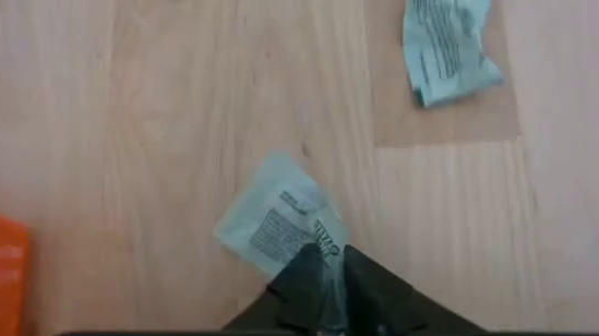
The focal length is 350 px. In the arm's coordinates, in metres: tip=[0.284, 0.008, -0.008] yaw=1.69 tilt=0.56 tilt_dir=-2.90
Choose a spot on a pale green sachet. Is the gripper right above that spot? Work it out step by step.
Pale green sachet: pixel (282, 223)
Spot straight below the gripper: (326, 259)
Gap right in the picture ≈ -0.014 m
Gap up in the picture ≈ 0.012 m
Picture right, in the arm's axes = (cos(yaw), sin(yaw)) = (cos(1.69), sin(1.69)) = (-0.119, 0.993)
Picture up, in the arm's axes = (-sin(yaw), cos(yaw)) = (-0.993, -0.119)
Move = gap right × picture right + gap up × picture up = -0.014 × (-0.119, 0.993) + 0.012 × (-0.993, -0.119) = (-0.010, -0.015) m
New position = tip + move = (0.284, 0.008) + (-0.010, -0.015) = (0.274, -0.007) m
Distance to move = √((-0.010)² + (-0.015)²) = 0.018 m
Lined up (within 0.02 m)? 0.018 < 0.02, so yes
